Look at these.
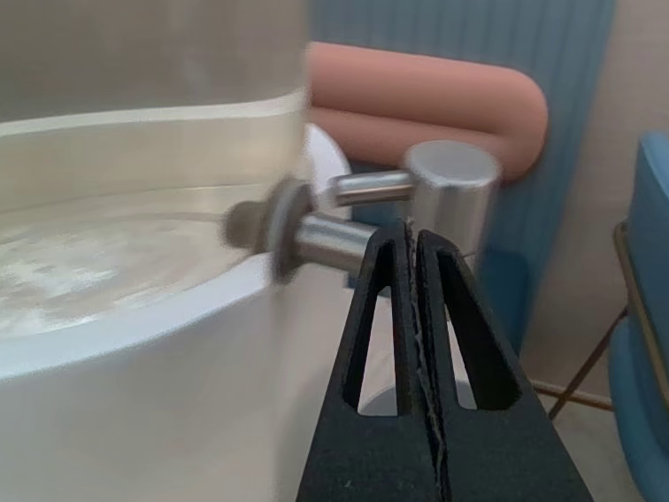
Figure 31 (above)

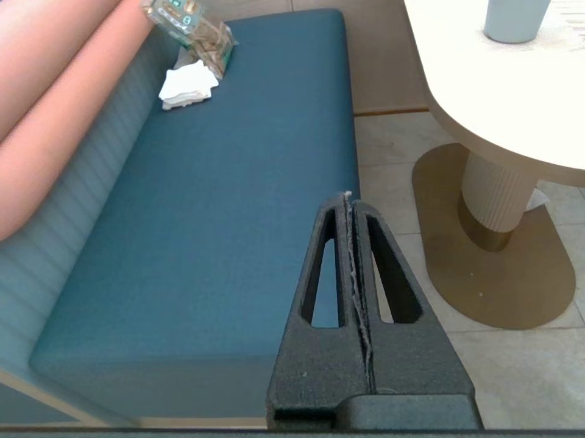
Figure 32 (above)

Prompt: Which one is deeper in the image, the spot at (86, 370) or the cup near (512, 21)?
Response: The spot at (86, 370).

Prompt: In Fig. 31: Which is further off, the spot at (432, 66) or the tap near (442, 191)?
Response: The spot at (432, 66).

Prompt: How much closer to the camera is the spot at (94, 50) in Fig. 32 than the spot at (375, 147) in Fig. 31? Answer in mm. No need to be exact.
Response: 361 millimeters.

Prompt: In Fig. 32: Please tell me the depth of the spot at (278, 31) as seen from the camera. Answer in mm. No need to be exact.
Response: Roughly 1271 millimeters.

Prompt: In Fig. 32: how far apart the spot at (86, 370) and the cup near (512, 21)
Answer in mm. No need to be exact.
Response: Roughly 743 millimeters.

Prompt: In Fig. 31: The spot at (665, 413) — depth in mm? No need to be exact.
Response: Roughly 746 millimeters.

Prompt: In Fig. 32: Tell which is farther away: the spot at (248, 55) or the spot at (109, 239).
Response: The spot at (248, 55).

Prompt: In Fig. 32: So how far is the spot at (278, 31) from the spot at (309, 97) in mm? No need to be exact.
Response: Roughly 419 millimeters.

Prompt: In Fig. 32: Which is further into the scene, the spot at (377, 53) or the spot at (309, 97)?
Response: The spot at (377, 53).

